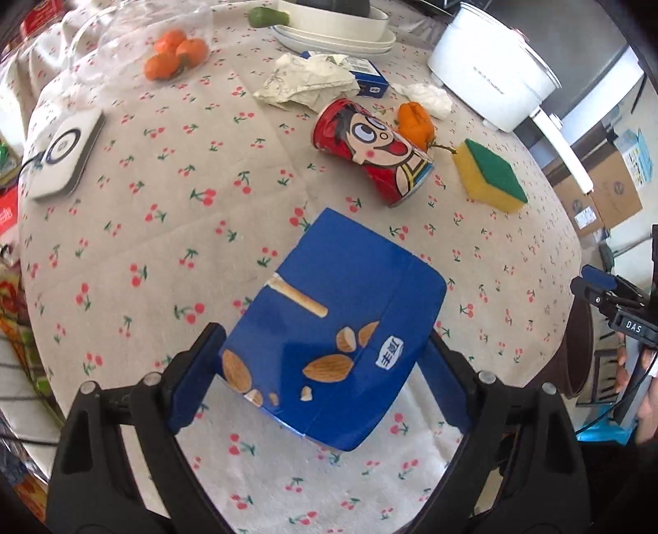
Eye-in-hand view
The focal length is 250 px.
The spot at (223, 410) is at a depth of 11 cm.
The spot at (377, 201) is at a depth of 19 cm.
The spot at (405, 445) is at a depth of 13 cm.
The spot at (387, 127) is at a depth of 15 cm.
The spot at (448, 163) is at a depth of 23 cm.
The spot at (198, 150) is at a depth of 16 cm.
